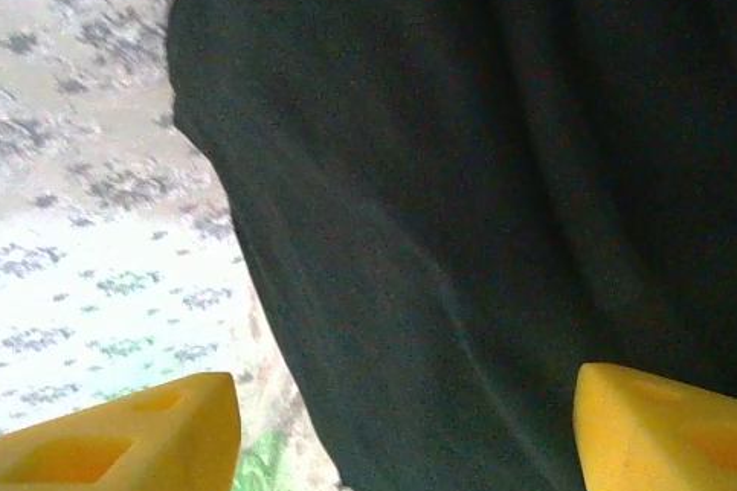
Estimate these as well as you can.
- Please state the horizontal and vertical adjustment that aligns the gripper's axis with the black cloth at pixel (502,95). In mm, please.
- You'd move 15 mm to the right and 43 mm up.
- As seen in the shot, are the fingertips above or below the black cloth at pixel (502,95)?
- In the shot, the fingertips are below the black cloth at pixel (502,95).
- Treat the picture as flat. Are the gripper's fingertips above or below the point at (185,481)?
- In the picture, the gripper's fingertips are above the point at (185,481).
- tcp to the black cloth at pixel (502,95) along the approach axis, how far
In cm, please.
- 2.1 cm along the approach axis.
